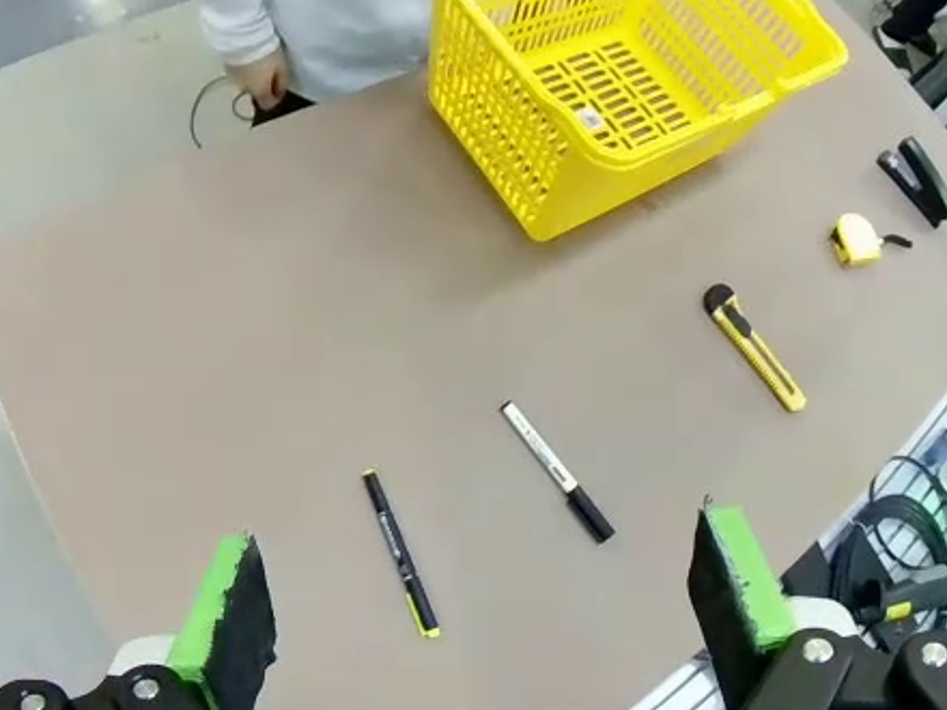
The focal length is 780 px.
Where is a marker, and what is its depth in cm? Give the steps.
Pixel: (580, 502)
Endpoints: (505, 406), (607, 539)
Span in the image = √((607 - 505)² + (539 - 406)²) = 168 px
Physical span ≈ 13.7 cm
Distance from the camera = focal length × physical span / span in the image = 780 × 13.7 / 168 = 63.6 cm
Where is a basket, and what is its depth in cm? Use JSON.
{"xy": [618, 35], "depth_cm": 83.2}
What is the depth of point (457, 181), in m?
0.714
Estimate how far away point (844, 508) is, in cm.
64.9
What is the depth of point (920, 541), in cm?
81.0
